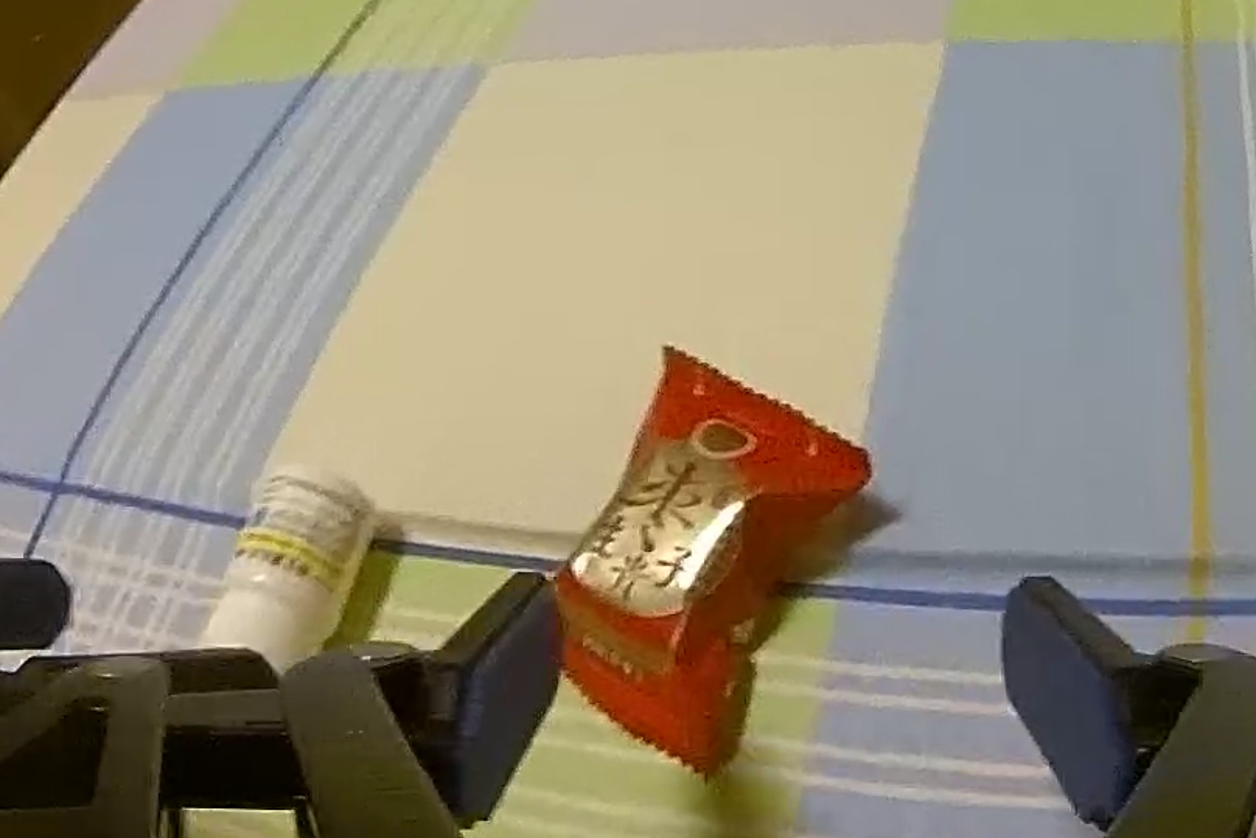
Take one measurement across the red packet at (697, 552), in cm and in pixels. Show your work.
Actual span ≈ 6.9 cm
Opposite edges: (609, 722), (778, 399)
Span in the image = √((778 - 609)² + (722 - 399)²) = 365 px
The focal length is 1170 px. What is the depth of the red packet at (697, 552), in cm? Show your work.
Distance = focal length × actual span / span in the image = 1170 × 6.9 / 365 = 22.1 cm
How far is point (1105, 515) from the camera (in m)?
0.22
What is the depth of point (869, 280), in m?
0.27
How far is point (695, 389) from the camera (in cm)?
22.9
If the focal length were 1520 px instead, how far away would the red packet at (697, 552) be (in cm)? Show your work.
Distance = focal length × actual span / span in the image = 1520 × 6.9 / 365 = 28.7 cm
